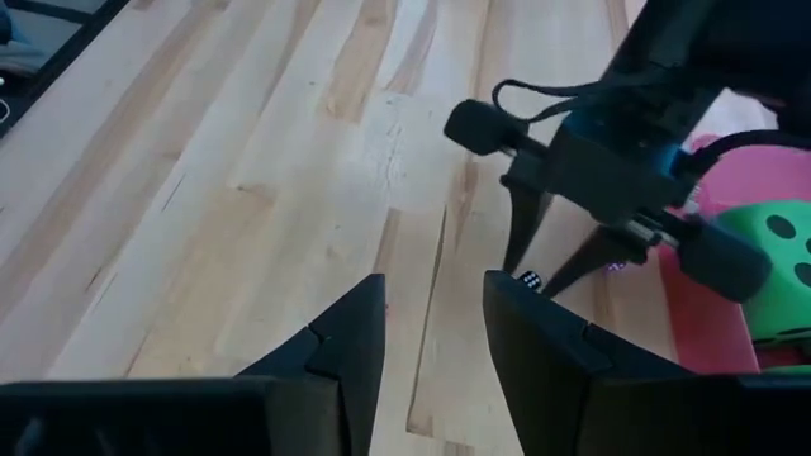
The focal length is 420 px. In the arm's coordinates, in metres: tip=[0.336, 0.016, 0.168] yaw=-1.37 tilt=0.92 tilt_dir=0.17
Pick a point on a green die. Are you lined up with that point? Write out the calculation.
Green die: at (773, 223)
Going straight down, the gripper lands at: (407, 406)
Gap right in the image ≈ 0.223 m
Gap up in the image ≈ 0.097 m
Image right, in the arm's axes = (cos(yaw), sin(yaw)) = (cos(-1.37), sin(-1.37)) = (0.199, -0.980)
Image up, in the arm's axes = (-sin(yaw), cos(yaw)) = (0.980, 0.199)
Move = gap right × image right + gap up × image up = 0.223 × (0.199, -0.980) + 0.097 × (0.980, 0.199) = (0.139, -0.199) m
New position = tip + move = (0.336, 0.016) + (0.139, -0.199) = (0.475, -0.183) m
Length of the move = √(0.139² + (-0.199)²) = 0.243 m
Lined up (within 0.02 m)? 0.243 ≥ 0.02, so no
